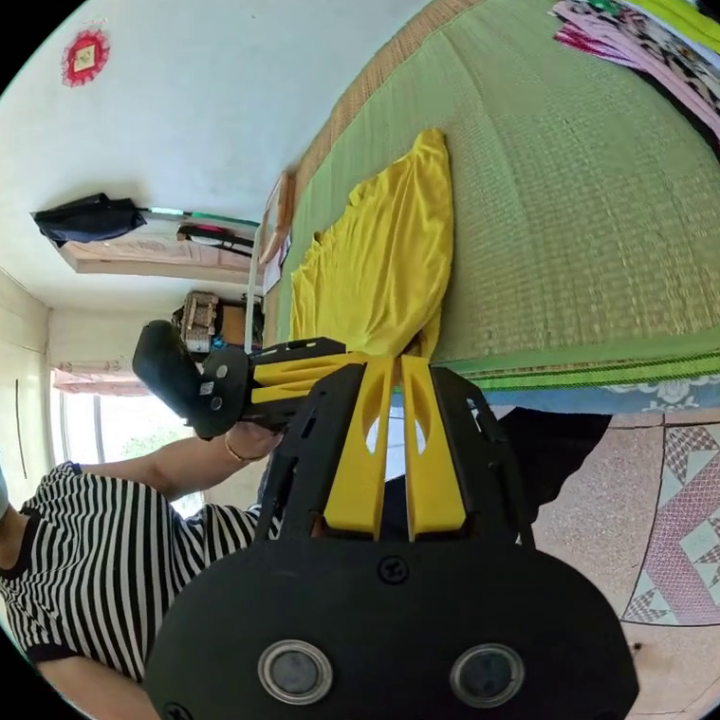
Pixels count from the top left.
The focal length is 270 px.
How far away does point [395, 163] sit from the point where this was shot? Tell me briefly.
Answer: Close to 397mm.
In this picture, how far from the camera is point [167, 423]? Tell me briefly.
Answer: I'd say 2836mm.
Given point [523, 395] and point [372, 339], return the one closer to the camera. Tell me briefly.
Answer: Point [523, 395] is closer.
